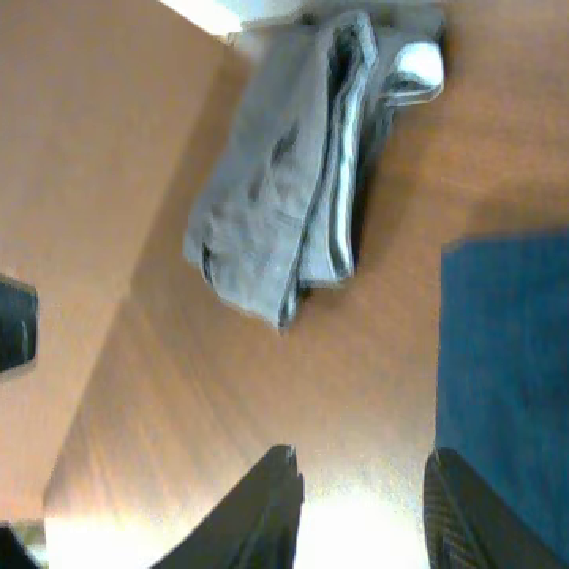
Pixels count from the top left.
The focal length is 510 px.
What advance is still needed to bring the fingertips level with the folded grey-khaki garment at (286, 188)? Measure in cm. 33.8 cm
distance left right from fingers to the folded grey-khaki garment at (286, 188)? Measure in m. left: 0.062 m
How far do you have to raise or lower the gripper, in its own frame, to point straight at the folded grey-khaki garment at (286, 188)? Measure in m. down: 0.032 m
